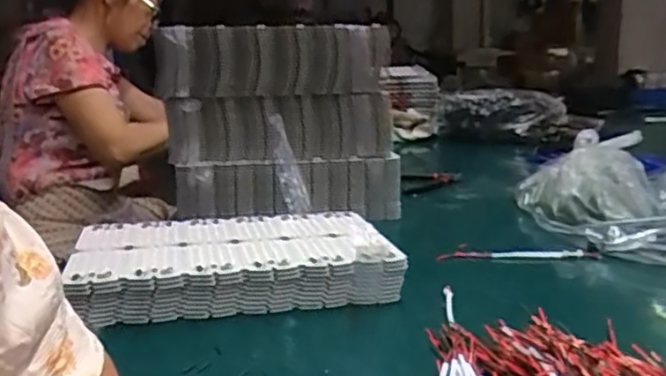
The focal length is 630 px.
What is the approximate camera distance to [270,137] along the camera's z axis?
821 millimetres

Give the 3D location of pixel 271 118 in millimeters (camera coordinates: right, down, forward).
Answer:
(-79, -89, 817)

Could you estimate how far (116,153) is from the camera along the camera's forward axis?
3.964 ft

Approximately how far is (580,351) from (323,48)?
52.8 cm

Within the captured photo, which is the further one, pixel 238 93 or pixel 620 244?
pixel 238 93

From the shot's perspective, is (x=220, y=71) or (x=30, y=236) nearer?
(x=30, y=236)

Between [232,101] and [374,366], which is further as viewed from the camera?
[232,101]

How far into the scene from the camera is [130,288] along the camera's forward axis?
0.528 m

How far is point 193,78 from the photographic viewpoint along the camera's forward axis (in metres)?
0.791

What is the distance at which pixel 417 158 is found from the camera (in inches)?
60.85

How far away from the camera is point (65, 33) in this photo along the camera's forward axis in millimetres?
1220

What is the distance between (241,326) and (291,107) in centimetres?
35.9

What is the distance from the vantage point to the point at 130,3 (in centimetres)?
132.2

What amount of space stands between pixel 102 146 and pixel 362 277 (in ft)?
2.651

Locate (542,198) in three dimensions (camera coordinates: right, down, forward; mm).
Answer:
(292, 14, 884)

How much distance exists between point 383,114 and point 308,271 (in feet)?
1.155

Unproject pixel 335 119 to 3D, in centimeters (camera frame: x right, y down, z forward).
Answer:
(0.3, -9.0, 83.6)

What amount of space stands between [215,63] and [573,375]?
0.569 metres

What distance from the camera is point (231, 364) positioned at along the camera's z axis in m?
0.471

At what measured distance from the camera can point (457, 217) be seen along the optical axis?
921 millimetres

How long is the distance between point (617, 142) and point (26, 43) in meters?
1.072

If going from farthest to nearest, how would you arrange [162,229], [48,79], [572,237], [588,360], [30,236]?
1. [48,79]
2. [572,237]
3. [162,229]
4. [588,360]
5. [30,236]

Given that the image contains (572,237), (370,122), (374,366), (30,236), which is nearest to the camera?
(30,236)
